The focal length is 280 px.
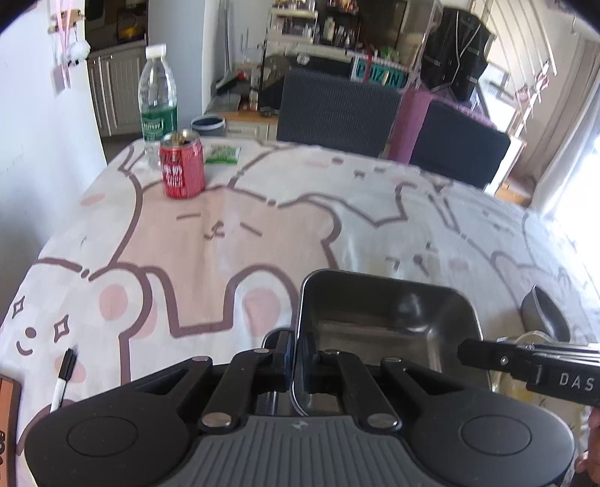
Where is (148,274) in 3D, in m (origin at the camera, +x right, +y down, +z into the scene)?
(-0.181, 0.002, 0.304)

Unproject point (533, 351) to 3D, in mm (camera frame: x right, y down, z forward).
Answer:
(176, 59, 149)

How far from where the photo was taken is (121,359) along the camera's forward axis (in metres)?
0.236

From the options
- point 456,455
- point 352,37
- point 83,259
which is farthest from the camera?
point 352,37

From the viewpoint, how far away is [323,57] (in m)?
1.483

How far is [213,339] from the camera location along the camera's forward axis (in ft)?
0.885

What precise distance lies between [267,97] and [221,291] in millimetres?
1985

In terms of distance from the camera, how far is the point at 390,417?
0.058 metres

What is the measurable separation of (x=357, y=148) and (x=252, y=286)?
0.788 m

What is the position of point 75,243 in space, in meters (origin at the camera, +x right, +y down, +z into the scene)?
(-0.326, -0.044, 0.313)

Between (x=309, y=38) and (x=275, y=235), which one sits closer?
(x=275, y=235)

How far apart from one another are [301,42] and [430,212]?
5.757ft

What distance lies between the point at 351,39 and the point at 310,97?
127.4 cm

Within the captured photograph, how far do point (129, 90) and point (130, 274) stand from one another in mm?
2221

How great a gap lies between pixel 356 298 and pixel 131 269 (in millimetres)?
272

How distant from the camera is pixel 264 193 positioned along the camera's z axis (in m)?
0.425

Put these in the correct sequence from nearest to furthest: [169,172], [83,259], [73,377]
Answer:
1. [73,377]
2. [83,259]
3. [169,172]

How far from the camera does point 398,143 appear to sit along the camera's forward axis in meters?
1.670

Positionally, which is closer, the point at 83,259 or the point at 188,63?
the point at 83,259

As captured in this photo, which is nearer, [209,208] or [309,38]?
[209,208]

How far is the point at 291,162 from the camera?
0.496 metres

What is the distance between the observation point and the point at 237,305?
0.298m

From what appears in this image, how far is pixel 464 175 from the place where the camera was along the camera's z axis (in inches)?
38.51
